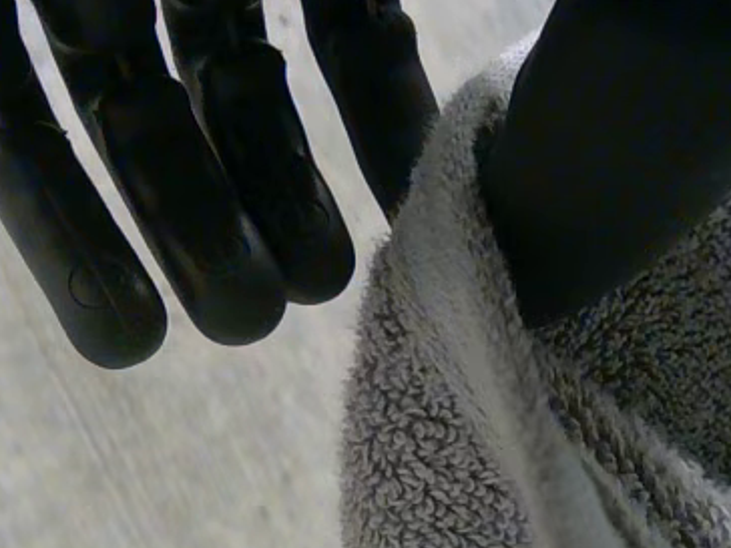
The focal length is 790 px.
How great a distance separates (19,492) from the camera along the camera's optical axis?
0.635 m

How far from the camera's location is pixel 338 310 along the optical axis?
821 mm

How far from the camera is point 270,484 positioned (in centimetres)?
74.0

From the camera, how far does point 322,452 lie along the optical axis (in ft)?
2.537

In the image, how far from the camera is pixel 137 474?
2.247 ft

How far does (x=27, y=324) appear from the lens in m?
0.673

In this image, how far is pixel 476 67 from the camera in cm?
99.0

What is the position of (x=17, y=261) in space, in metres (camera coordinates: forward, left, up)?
(0.682, 0.306, 0.011)

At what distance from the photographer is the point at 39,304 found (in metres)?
0.681

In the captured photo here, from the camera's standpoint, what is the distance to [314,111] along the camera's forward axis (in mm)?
863

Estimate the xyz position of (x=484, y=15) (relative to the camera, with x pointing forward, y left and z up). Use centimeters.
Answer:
(102.0, -14.7, 31.9)
